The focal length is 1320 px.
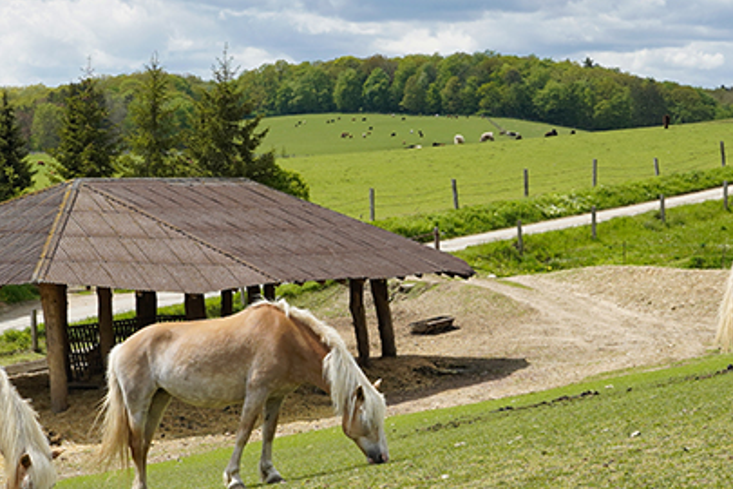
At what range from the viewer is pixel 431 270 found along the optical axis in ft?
100

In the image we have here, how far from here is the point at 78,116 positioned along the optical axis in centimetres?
6251

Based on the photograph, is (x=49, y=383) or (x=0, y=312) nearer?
(x=49, y=383)

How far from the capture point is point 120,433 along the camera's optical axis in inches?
571

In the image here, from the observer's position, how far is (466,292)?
37.9 meters

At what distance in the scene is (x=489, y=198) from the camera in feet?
218

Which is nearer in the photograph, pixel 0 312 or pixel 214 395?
pixel 214 395

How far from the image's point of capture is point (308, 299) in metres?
42.5

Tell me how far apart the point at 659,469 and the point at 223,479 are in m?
6.91

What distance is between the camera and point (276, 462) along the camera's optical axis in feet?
57.2

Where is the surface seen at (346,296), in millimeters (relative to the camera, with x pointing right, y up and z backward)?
(-628, -1648, -41697)

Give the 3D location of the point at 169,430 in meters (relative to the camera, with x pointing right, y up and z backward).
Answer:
(-3.80, -3.58, -25.28)

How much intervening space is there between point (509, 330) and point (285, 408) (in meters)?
8.86

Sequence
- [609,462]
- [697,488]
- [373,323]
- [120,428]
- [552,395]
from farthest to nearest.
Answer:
[373,323]
[552,395]
[120,428]
[609,462]
[697,488]

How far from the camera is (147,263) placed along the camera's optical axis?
26.6 meters

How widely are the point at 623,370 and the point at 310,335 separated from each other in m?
13.2

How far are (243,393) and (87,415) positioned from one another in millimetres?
12364

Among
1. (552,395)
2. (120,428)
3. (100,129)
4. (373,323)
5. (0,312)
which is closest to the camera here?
(120,428)

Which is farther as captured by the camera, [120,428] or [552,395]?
[552,395]

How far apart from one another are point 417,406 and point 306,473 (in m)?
10.5

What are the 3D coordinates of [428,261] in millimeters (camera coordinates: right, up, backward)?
(1452, -415, -31005)

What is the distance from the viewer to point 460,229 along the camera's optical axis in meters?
52.9

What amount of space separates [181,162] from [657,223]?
19460 mm
